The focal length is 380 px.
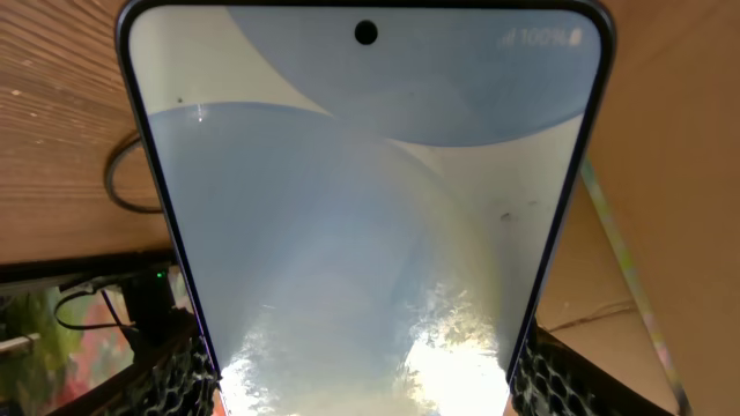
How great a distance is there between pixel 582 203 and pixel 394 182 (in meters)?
1.011

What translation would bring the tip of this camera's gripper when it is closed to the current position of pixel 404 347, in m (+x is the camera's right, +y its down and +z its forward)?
(0.009, -0.002, -0.008)

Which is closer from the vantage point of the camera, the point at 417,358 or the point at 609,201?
the point at 417,358

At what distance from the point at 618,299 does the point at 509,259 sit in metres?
1.032

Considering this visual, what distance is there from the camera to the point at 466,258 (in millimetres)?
75

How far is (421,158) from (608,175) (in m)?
0.888

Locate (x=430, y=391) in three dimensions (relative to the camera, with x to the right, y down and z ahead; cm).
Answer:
(1.5, 4.6, 9.5)

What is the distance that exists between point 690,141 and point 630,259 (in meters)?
0.456

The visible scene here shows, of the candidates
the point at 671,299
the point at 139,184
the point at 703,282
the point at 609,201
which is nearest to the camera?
the point at 139,184

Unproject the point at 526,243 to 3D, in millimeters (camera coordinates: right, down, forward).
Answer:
(30, 7, 73)

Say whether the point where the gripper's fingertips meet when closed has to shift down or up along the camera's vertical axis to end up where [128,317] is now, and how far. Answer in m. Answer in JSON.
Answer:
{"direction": "down", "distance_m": 0.117}

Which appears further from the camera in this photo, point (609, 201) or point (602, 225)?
point (602, 225)

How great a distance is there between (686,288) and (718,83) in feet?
1.351

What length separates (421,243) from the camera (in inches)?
2.88

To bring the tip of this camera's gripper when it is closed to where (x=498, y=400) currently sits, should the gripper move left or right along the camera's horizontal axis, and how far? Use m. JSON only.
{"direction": "right", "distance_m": 0.034}

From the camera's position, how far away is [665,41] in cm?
43.5

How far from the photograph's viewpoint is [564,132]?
0.062m

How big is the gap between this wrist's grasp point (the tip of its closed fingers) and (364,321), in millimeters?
15

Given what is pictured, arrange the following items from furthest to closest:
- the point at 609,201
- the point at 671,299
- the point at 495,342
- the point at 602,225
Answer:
the point at 602,225 > the point at 609,201 > the point at 671,299 > the point at 495,342

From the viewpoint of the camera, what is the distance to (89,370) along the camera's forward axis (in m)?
1.349

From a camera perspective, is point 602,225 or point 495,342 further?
point 602,225

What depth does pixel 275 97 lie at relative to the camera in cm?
6.1

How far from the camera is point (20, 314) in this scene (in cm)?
129.6

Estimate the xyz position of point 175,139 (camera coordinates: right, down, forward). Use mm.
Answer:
(-34, -12, 64)

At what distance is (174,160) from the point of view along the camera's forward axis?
66 millimetres

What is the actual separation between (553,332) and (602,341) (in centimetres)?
11.4

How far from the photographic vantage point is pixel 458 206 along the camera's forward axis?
6.9 centimetres
